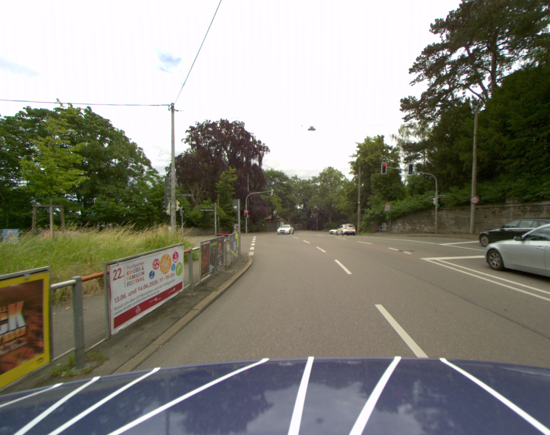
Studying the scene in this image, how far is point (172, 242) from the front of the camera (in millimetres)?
11084

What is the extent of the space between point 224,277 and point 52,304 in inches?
206

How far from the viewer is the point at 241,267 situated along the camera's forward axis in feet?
31.8

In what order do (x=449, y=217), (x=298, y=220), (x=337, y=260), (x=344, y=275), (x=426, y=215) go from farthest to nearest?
(x=298, y=220) > (x=426, y=215) > (x=449, y=217) > (x=337, y=260) > (x=344, y=275)

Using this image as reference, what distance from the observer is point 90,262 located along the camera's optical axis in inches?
248

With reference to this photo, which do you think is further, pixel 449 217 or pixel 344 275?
pixel 449 217

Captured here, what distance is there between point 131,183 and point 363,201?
29.5 metres

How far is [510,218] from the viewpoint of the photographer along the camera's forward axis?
15837 millimetres

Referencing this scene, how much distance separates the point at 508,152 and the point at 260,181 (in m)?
32.5

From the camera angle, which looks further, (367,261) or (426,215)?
(426,215)

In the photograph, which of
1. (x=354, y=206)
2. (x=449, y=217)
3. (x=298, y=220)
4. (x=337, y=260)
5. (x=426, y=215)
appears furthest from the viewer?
(x=298, y=220)

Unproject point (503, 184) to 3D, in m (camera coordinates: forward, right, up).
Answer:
(16.14, 16.21, 2.38)

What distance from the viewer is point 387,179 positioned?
35.0 meters

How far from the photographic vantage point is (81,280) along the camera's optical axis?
5.69 m

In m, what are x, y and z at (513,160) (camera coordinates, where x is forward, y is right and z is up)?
(16.17, 16.98, 4.09)

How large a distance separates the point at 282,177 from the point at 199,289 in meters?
46.3

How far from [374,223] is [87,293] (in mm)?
33468

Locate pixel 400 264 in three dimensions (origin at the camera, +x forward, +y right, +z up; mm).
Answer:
(9286, 4889, -1821)

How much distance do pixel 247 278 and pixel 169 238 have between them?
17.7 feet

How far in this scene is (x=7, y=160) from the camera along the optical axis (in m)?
23.0

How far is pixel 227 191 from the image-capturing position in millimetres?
35262

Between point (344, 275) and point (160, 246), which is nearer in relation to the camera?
point (344, 275)

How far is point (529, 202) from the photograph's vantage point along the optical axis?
14527 millimetres
